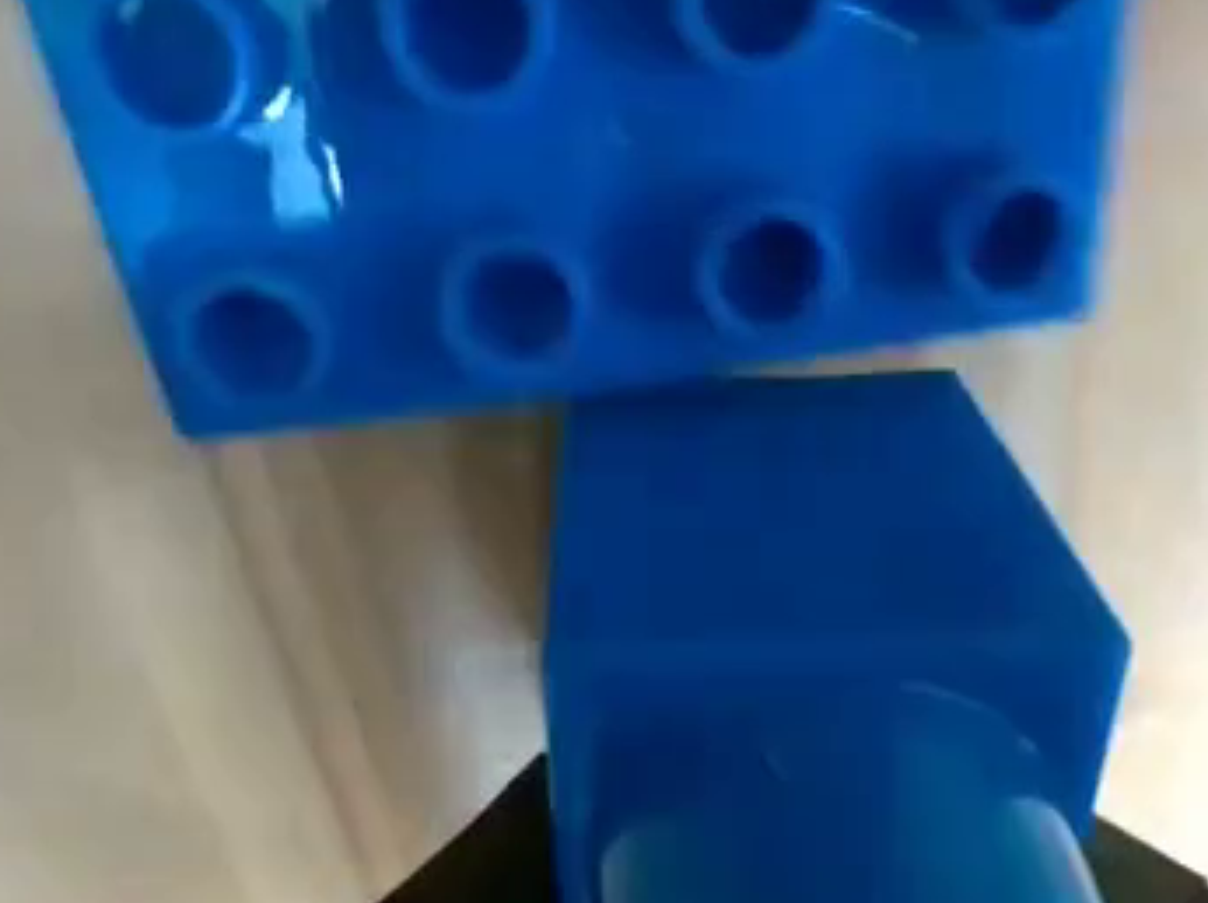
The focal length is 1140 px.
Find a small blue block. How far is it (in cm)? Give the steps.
Position in the image: (481, 183)
Edges: (96, 203), (1097, 203)
Size in the image = 1097 - 96 = 1001 px
Physical size ~ 6.3 cm
Depth = focal length * physical size / size in the image = 1140 * 6.3 / 1001 = 7.2 cm
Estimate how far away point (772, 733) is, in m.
0.065
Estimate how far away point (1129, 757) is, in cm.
14.7
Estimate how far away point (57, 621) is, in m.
0.113
